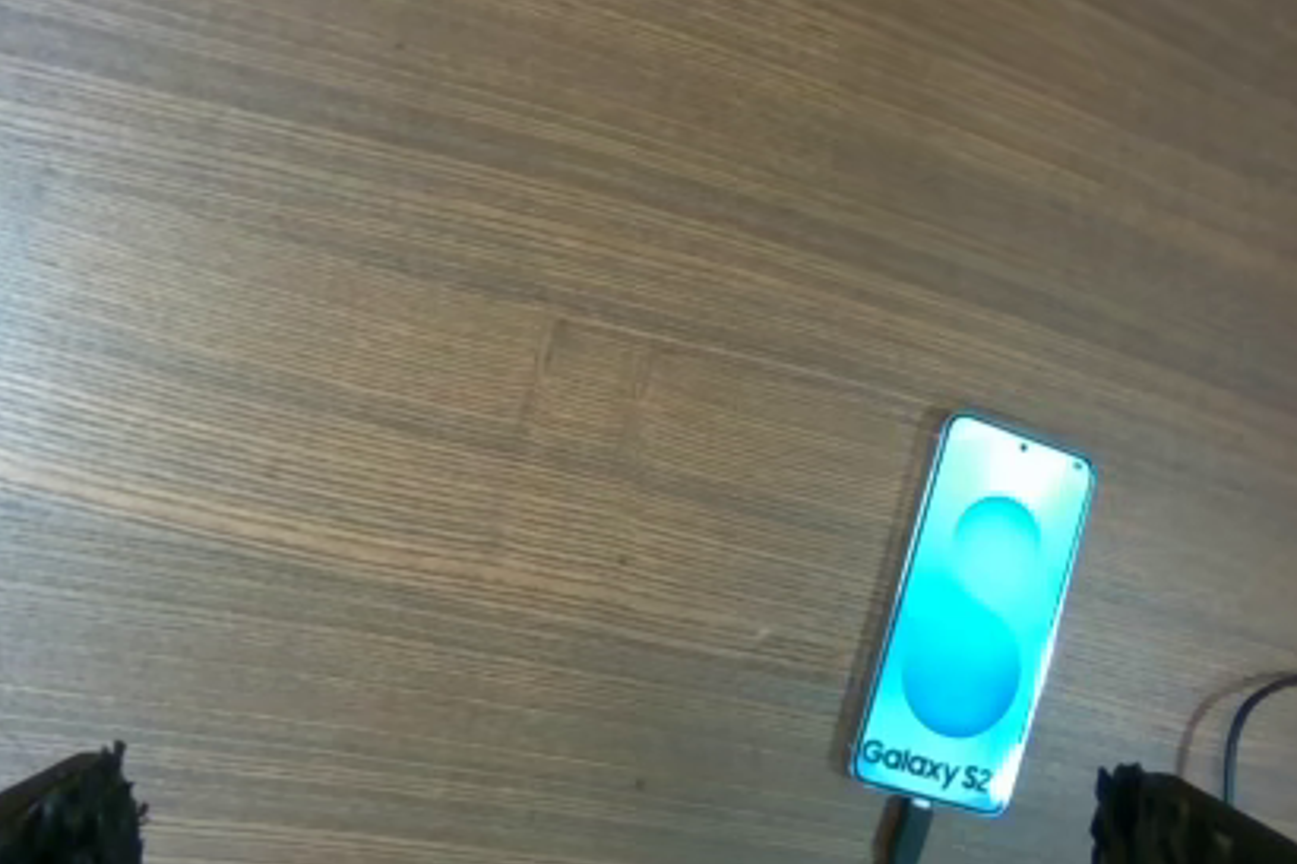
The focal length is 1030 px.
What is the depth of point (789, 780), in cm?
38.1
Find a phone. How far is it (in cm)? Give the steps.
Location: (969, 637)
Opposite edges: (925, 800), (1025, 433)
Apparent size = √((1025 - 925)² + (800 - 433)²) = 380 px
True size ≈ 14.6 cm
Distance = focal length · true size / apparent size = 1030 · 14.6 / 380 = 39.6 cm
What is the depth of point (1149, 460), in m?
0.427
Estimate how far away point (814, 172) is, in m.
0.388
